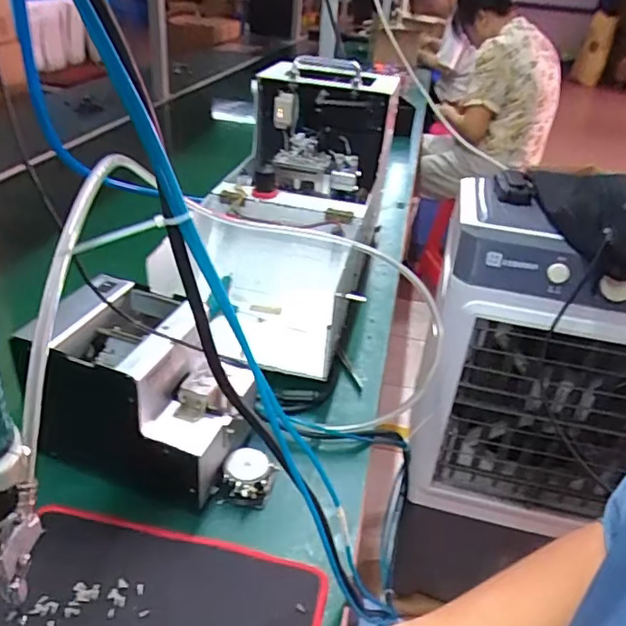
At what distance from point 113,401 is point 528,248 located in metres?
0.563

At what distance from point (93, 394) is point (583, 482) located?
2.666 feet

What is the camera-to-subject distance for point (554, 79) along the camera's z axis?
5.902 ft

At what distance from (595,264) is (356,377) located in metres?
0.325

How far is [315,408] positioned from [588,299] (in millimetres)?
383

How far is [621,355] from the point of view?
0.764m

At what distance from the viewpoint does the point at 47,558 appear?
1.506 ft

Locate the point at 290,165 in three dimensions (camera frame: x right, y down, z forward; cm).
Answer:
(-3.1, -20.4, 77.9)

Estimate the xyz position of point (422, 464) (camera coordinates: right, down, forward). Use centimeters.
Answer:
(18.2, 25.3, 94.3)

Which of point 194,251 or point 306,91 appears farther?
point 306,91

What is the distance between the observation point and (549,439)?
2.896 ft

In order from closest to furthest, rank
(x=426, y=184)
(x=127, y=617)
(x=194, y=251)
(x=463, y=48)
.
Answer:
(x=194, y=251) → (x=127, y=617) → (x=426, y=184) → (x=463, y=48)

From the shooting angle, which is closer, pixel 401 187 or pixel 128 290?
pixel 128 290

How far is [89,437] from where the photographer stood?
496 millimetres

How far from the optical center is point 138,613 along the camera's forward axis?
43.5 cm

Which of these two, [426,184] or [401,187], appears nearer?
[401,187]

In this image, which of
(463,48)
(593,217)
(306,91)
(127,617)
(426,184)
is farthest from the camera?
(463,48)

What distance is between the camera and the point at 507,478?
0.956 m

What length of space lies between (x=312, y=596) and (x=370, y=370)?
1.010 ft

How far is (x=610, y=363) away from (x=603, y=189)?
23.7cm

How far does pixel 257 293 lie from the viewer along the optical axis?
770 mm

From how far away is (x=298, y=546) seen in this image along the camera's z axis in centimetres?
49.7

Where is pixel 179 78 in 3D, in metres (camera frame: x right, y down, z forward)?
(-0.434, -0.763, 1.833)
